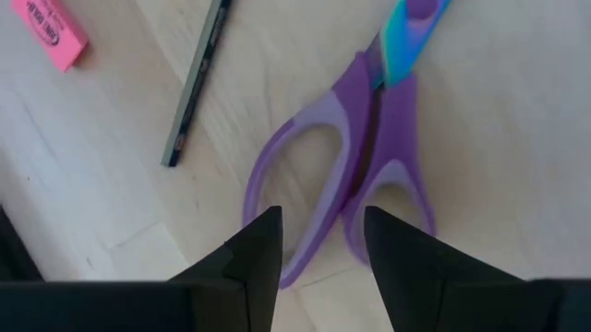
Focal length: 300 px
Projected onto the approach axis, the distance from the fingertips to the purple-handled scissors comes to 0.01 m.
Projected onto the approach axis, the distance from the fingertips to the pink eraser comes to 0.05 m.
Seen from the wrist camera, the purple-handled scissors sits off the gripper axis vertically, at 0.05 m up.
